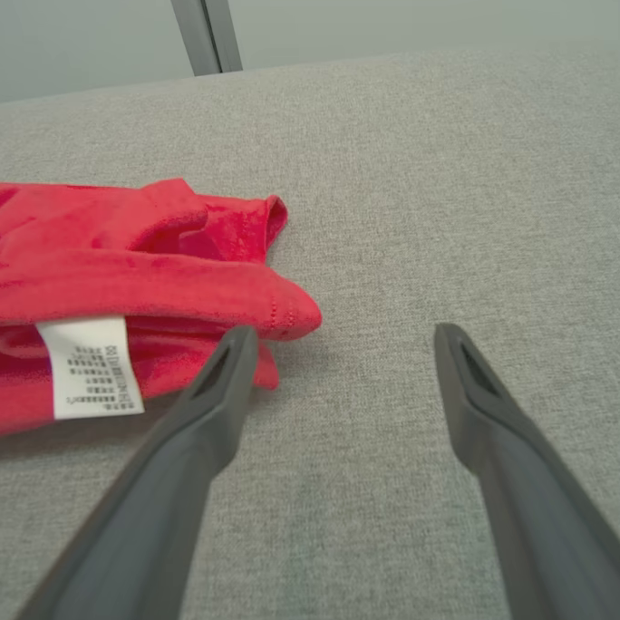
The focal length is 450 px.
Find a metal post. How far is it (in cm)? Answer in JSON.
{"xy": [200, 23], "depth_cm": 60.8}
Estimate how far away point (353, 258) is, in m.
0.207
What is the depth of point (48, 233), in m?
0.167
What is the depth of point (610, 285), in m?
0.186
